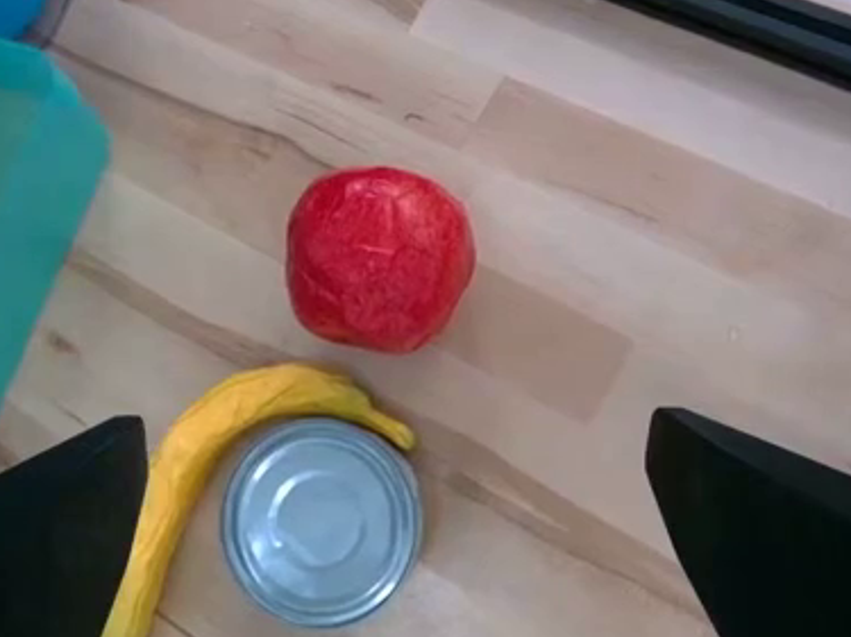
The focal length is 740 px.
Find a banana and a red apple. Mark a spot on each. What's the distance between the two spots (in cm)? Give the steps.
Banana: at (191, 490), depth ≈ 32.9 cm
Red apple: at (380, 259), depth ≈ 27.6 cm
Difference in the image plane ≈ 12.7 cm
Depth difference = 32.9 - 27.6 = 5.3 cm
Total distance = √(difference in the image plane² + depth difference²) = √(12.7² + 5.3²) = 13.8 cm
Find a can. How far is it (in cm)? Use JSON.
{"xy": [321, 520], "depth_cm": 31.1}
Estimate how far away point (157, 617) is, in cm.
35.0
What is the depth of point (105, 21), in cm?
41.4
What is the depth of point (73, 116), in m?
0.363
